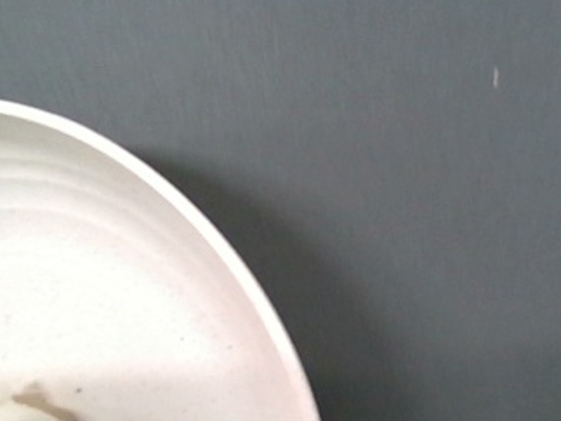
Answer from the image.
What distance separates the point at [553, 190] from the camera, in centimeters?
17.8 cm.

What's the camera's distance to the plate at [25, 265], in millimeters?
203 mm.

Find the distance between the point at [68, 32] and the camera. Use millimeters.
207 mm.

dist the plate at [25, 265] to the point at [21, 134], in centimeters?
4.1 cm.

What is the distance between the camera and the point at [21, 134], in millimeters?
183 mm.

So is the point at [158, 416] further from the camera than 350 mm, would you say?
No.

